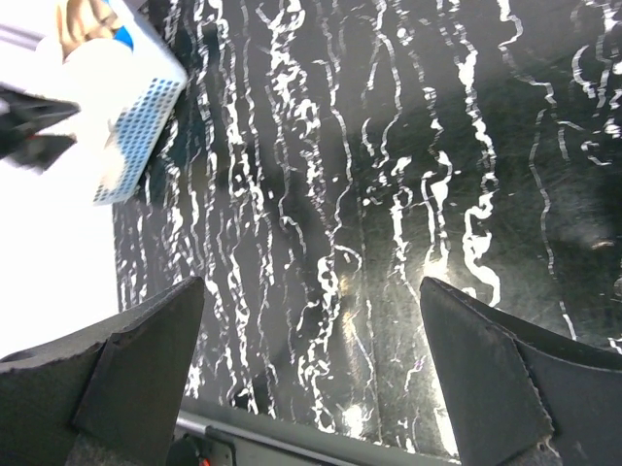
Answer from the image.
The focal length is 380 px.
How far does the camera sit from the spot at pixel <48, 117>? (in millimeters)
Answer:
498 mm
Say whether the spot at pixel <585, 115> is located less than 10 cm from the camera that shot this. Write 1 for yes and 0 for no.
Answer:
0
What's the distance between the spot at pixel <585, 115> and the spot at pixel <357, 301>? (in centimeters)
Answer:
26.1 cm
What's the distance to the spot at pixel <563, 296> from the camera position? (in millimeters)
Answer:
296 mm
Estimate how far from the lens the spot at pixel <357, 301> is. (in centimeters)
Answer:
41.3 cm
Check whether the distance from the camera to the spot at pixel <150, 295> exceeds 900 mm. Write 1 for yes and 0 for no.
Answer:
0
